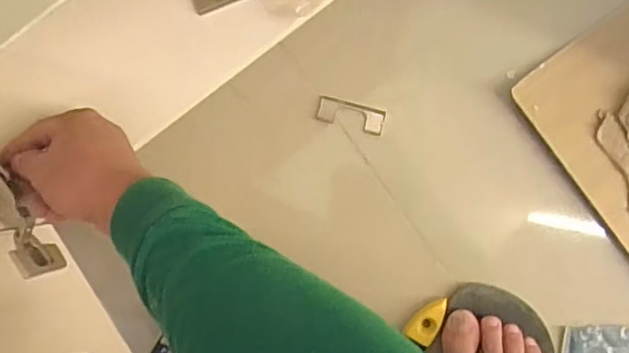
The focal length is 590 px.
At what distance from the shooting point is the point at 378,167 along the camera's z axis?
1.865 ft

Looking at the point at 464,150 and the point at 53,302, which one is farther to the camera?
the point at 464,150

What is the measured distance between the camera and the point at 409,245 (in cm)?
56.9

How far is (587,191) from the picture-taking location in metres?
0.542

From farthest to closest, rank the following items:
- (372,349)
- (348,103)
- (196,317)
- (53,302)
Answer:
1. (348,103)
2. (53,302)
3. (196,317)
4. (372,349)

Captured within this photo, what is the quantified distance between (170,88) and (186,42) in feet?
0.152

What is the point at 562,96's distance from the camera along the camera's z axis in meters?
0.547

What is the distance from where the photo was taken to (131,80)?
0.547m

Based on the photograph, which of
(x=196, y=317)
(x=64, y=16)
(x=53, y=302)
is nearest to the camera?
(x=196, y=317)

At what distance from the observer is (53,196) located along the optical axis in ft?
1.344

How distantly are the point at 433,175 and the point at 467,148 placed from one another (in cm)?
4.1

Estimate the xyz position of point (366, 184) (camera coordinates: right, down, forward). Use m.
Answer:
(0.051, 0.008, 0.573)

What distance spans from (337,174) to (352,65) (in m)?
0.105

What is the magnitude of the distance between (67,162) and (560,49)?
17.07 inches

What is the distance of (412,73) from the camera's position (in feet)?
1.818

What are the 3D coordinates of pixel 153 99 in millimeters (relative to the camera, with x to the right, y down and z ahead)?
(-152, -72, 556)

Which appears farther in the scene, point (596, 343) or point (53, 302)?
point (596, 343)

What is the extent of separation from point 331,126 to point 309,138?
0.025 metres

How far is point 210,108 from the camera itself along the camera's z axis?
570mm

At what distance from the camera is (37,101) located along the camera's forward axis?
52.3 cm

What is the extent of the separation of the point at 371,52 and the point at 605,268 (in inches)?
11.64

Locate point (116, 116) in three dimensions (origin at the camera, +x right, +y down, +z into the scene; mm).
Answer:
(-185, -56, 552)

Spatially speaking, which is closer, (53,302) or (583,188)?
(53,302)
